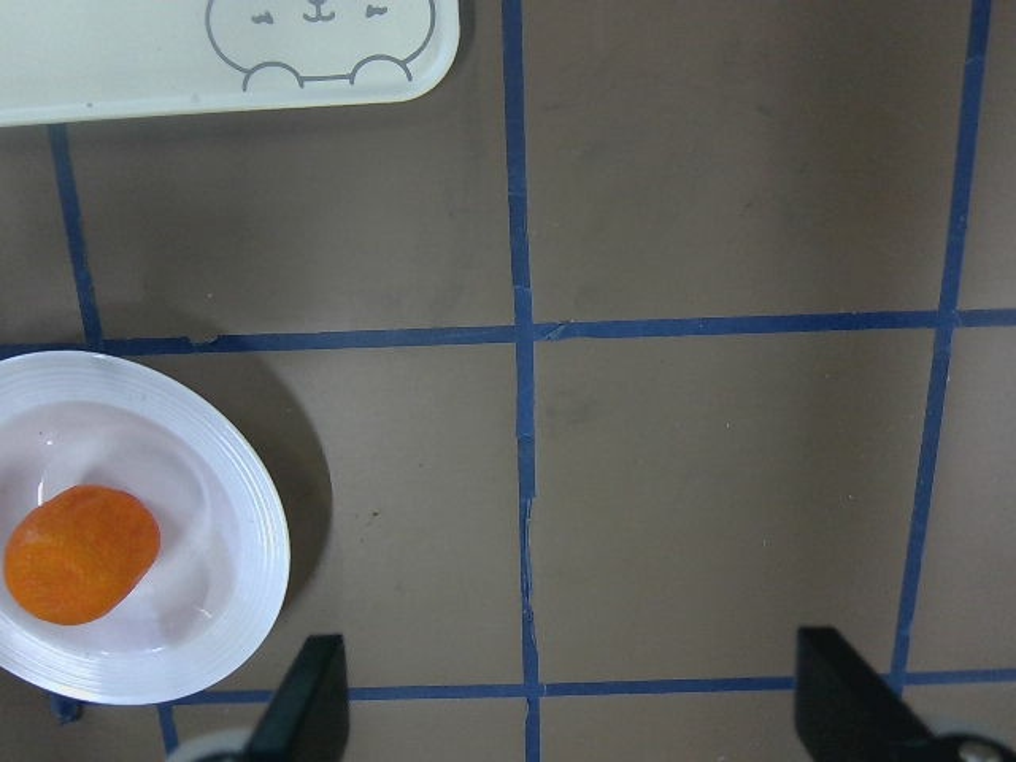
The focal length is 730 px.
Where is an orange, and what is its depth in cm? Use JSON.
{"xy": [83, 548], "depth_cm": 38.2}
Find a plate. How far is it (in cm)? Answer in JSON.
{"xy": [86, 419], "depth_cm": 41.3}
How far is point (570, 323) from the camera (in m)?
0.41
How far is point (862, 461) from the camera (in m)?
0.43
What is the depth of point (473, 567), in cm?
45.6
